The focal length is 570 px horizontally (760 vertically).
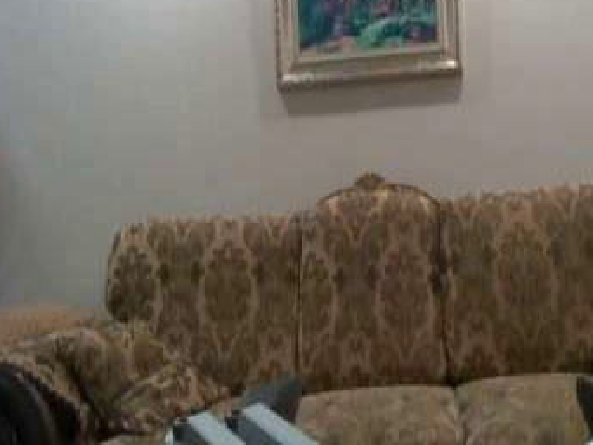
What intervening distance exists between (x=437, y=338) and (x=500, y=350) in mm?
221

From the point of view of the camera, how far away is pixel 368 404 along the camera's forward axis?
1.694 metres

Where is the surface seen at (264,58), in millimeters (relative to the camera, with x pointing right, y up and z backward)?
(-129, 536, -2501)

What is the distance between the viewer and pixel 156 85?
8.539 feet

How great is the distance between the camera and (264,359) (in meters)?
2.086

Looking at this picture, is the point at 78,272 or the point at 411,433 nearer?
the point at 411,433

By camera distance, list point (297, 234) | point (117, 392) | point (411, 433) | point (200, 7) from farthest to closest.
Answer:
1. point (200, 7)
2. point (297, 234)
3. point (117, 392)
4. point (411, 433)

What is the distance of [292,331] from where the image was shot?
2095mm

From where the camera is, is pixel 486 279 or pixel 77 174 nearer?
pixel 486 279

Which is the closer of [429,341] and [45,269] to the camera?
[429,341]

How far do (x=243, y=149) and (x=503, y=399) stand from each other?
1386 mm

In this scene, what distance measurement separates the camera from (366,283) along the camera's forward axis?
81.03 inches

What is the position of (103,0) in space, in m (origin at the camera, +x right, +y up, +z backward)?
(-0.831, 0.735, -2.662)

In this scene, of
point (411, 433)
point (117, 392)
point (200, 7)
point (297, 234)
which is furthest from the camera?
point (200, 7)

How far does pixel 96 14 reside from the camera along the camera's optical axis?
105.05 inches

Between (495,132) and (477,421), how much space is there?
1119 millimetres

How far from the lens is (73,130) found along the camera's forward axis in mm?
2681

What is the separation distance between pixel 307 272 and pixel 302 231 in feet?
0.417

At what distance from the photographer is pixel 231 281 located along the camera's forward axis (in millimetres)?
2177

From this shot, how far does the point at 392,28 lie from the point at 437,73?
0.802 feet

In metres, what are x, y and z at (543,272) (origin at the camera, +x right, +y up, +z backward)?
(0.874, -0.136, -1.889)

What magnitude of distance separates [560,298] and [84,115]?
6.830ft

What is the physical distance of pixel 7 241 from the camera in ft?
8.978
